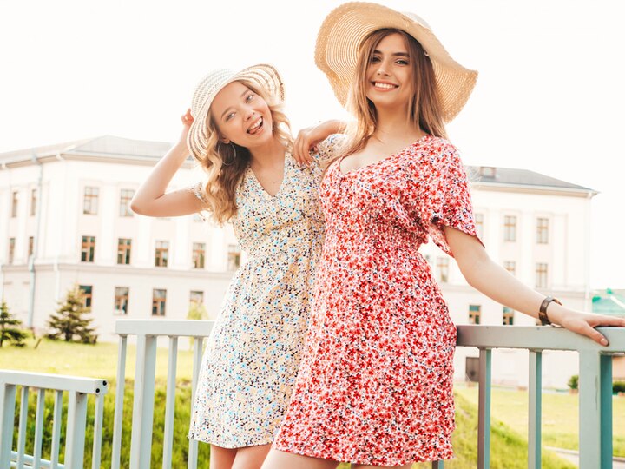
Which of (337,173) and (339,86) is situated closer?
(337,173)

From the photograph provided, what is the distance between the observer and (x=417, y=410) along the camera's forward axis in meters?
1.41

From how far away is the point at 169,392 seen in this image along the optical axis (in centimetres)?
228

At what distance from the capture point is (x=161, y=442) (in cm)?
1493

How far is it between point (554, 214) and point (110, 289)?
1816 centimetres

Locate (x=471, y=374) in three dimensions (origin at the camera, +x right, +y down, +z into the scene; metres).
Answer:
(6.61, 5.82, 29.91)

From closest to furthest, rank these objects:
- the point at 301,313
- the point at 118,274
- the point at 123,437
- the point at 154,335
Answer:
the point at 301,313 < the point at 154,335 < the point at 123,437 < the point at 118,274

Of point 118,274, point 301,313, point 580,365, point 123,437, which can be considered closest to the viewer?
point 580,365

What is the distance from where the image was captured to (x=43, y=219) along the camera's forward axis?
28016 millimetres

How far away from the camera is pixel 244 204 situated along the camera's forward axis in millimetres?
1765

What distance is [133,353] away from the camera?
25875 millimetres

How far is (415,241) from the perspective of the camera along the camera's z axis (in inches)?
59.6

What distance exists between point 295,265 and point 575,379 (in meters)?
25.3

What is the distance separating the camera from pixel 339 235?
1.50 m

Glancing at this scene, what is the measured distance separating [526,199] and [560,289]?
395 cm

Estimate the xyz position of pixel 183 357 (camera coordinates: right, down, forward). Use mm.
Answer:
(-4617, 4399, 25812)

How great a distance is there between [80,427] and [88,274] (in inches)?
1048

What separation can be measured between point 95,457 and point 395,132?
1.57m

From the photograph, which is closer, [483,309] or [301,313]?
[301,313]

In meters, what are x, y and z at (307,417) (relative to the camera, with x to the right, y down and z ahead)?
(-0.01, 0.36, 1.41)

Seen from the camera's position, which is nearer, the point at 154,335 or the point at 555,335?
the point at 555,335

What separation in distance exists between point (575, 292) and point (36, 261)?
21683mm

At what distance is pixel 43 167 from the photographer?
2867 centimetres
